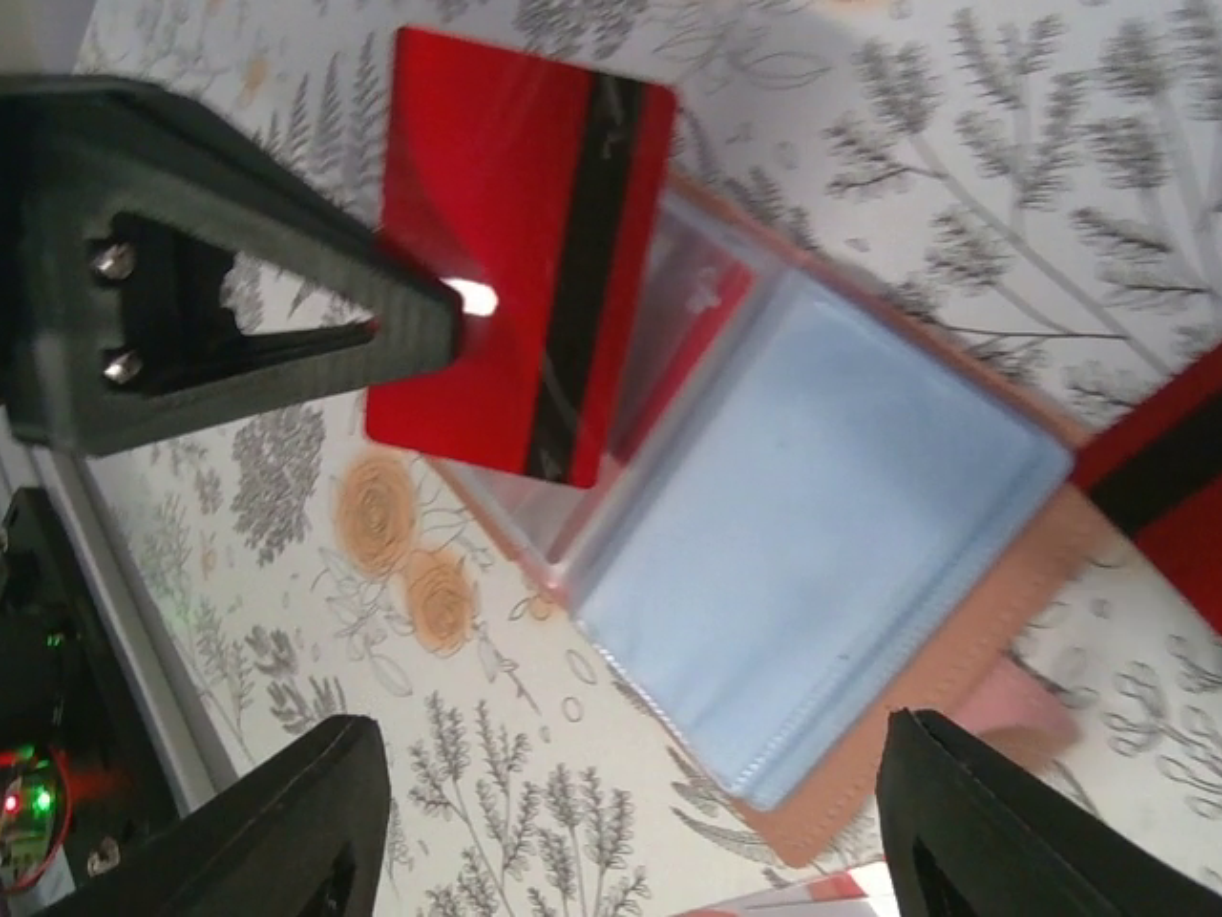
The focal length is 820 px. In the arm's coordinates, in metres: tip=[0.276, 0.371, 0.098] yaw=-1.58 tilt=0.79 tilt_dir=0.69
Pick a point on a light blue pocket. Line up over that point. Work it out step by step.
Light blue pocket: at (850, 476)
Spot straight below the gripper: (871, 682)
Error right in the image ≈ -0.001 m
Error up in the image ≈ 0.041 m
Image right, in the arm's axes = (cos(yaw), sin(yaw)) = (cos(-1.58), sin(-1.58)) = (-0.009, -1.000)
Image up, in the arm's axes = (-sin(yaw), cos(yaw)) = (1.000, -0.009)
Move = error right × image right + error up × image up = -0.001 × (-0.009, -1.000) + 0.041 × (1.000, -0.009) = (0.041, 0.001) m
Target = tip + move = (0.276, 0.371) + (0.041, 0.001) = (0.317, 0.372) m
Length of the move = √(0.041² + 0.001²) = 0.041 m
Lined up already (within 0.02 m)? 0.041 ≥ 0.02, so no
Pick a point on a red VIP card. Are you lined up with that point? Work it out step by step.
Red VIP card: at (529, 138)
Spot straight below the gripper: (871, 682)
Error right in the image ≈ -0.040 m
Error up in the image ≈ 0.102 m
Image right, in the arm's axes = (cos(yaw), sin(yaw)) = (cos(-1.58), sin(-1.58)) = (-0.009, -1.000)
Image up, in the arm's axes = (-sin(yaw), cos(yaw)) = (1.000, -0.009)
Move = error right × image right + error up × image up = -0.040 × (-0.009, -1.000) + 0.102 × (1.000, -0.009) = (0.102, 0.039) m
Target = tip + move = (0.276, 0.371) + (0.102, 0.039) = (0.378, 0.410) m
Length of the move = √(0.102² + 0.039²) = 0.109 m
Lined up (within 0.02 m)? 0.109 ≥ 0.02, so no
